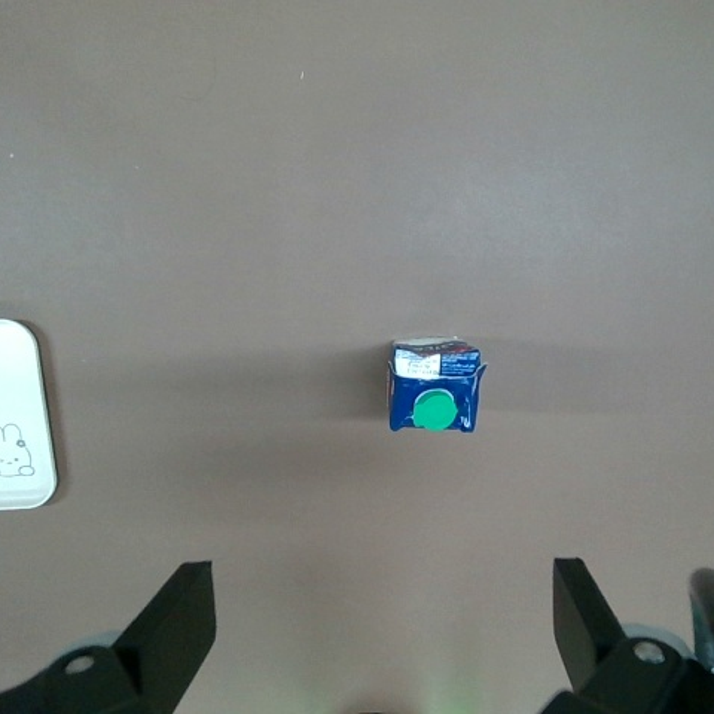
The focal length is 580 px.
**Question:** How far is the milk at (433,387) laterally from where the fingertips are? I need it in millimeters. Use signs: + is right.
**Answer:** 23

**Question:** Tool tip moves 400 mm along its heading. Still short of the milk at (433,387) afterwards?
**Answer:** No

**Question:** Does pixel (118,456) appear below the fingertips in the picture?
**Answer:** No

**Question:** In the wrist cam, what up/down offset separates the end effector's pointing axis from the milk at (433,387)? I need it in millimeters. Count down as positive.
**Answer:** -5

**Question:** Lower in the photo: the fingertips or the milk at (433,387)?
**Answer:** The fingertips

